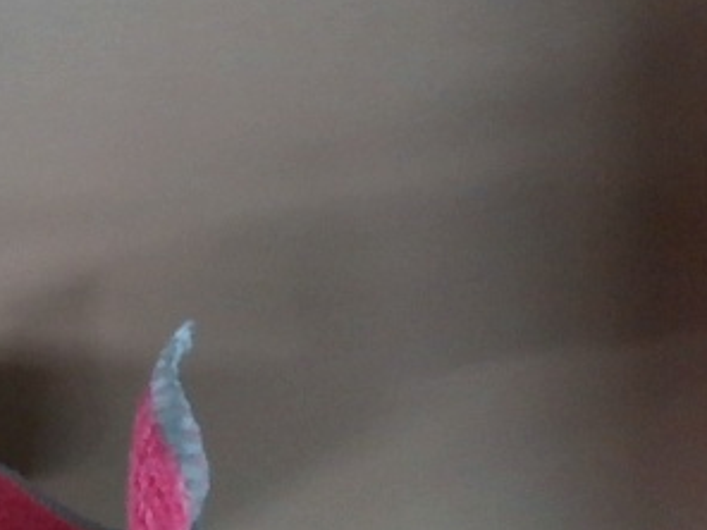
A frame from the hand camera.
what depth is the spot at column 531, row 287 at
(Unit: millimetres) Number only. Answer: 224
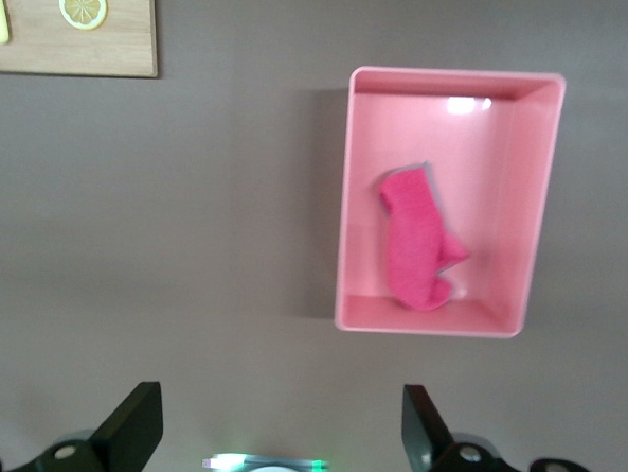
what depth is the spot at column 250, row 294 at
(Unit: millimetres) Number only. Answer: 630
